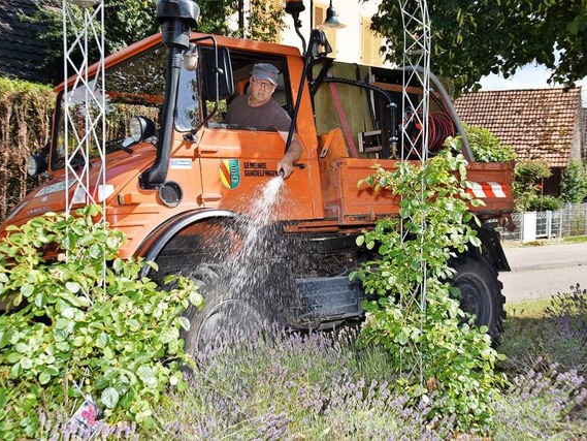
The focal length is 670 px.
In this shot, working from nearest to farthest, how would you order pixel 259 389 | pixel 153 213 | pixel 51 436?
pixel 51 436 → pixel 259 389 → pixel 153 213

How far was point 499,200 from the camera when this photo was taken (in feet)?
21.1

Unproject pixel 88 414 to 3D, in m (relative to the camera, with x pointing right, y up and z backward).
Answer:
(-0.85, -0.81, -2.77)

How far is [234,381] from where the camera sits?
3.64 m

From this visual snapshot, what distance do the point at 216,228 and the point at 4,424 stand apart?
7.31 ft

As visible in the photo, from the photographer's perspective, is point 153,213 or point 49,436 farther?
point 153,213

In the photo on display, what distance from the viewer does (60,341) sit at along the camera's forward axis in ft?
8.65

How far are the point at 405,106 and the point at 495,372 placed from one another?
8.04ft

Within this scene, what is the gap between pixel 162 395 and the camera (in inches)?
125

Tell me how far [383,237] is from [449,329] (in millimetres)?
633

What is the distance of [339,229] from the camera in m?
5.44

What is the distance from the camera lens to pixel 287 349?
13.7ft

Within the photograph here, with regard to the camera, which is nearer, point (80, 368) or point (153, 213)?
point (80, 368)

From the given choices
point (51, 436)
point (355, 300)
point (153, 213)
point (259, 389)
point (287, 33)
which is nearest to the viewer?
point (51, 436)

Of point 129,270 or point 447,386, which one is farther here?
point 447,386

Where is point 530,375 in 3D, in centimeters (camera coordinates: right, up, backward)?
(144, -94, -406)

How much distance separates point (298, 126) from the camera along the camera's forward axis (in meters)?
5.17

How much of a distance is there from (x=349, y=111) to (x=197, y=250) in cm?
216

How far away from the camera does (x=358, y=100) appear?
5.99m

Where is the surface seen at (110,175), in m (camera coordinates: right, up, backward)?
(-1.20, 0.30, -4.40)

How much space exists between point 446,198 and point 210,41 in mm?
1970

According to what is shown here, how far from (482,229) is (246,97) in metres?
2.52

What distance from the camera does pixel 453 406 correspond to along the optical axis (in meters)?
3.59
